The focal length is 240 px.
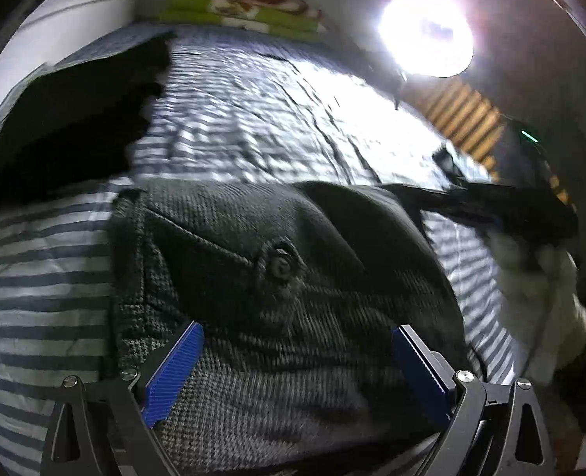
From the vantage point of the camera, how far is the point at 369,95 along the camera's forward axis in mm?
622

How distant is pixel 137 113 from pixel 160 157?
66 mm

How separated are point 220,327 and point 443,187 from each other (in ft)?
1.625

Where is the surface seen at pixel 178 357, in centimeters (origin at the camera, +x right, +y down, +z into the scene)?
(-4.7, 4.8, 8.2)

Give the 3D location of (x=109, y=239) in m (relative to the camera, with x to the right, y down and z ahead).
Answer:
(-0.145, -0.002, 0.152)

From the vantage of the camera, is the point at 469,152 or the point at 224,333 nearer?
the point at 224,333

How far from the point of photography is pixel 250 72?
16.93 inches

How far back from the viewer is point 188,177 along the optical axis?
214 millimetres

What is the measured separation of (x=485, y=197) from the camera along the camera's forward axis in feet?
0.436

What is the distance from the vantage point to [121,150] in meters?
0.173

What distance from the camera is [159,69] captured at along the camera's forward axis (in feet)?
0.517

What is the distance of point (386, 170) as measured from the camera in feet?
1.164

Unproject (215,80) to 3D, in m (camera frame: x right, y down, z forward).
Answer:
(-0.141, -0.289, 0.357)

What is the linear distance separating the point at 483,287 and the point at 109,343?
1.555ft

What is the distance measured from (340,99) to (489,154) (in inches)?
23.33

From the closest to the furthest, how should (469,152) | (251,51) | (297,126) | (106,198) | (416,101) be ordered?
(106,198) → (297,126) → (251,51) → (469,152) → (416,101)

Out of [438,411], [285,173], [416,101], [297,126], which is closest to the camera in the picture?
[438,411]

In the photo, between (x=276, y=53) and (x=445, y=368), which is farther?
(x=276, y=53)

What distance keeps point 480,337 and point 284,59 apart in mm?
805

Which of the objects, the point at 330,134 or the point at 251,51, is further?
the point at 251,51

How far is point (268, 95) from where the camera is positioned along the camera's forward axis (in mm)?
373

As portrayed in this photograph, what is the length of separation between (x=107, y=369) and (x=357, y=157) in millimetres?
380

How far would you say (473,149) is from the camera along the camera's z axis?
66.5 centimetres
